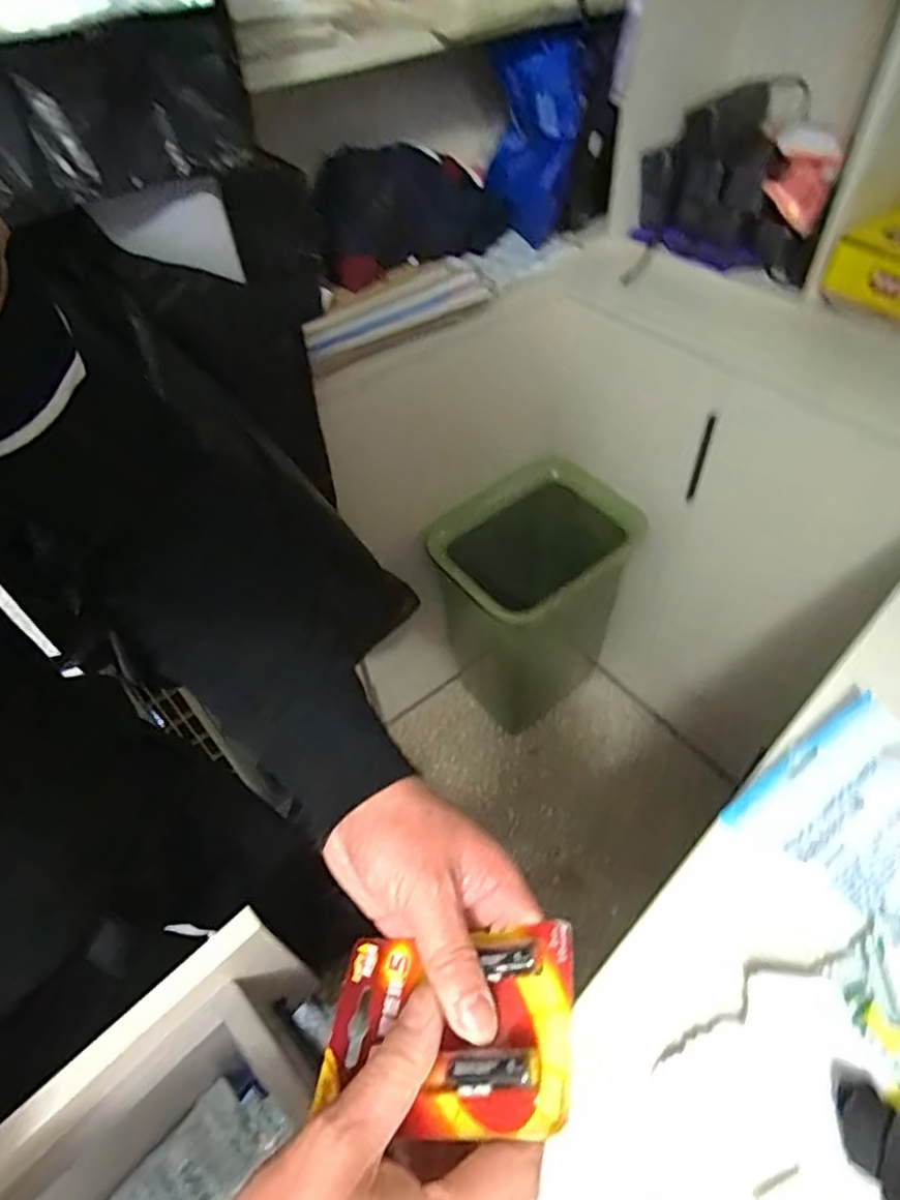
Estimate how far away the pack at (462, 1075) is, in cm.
28.8
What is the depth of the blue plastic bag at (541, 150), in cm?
85.7
